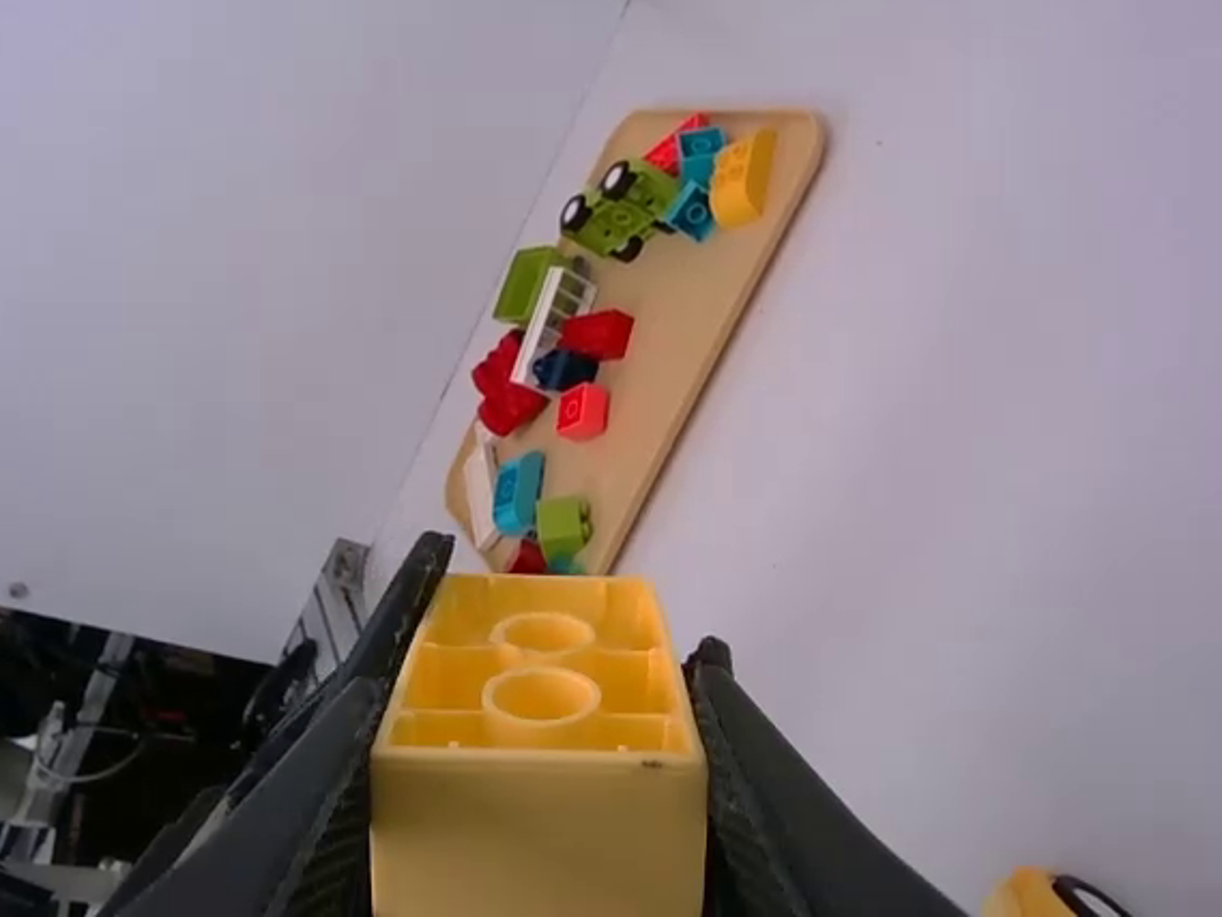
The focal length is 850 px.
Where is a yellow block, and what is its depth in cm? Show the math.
Location: (542, 765)
Opposite edges: (374, 746), (701, 746)
Size in pixels = 701 − 374 = 327 px
Real size ≈ 3.0 cm
Depth = focal length × real size ÷ size in pixels = 850 × 3.0 ÷ 327 = 7.8 cm
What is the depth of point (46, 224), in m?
0.696
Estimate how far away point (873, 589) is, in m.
0.375
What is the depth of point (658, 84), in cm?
70.8
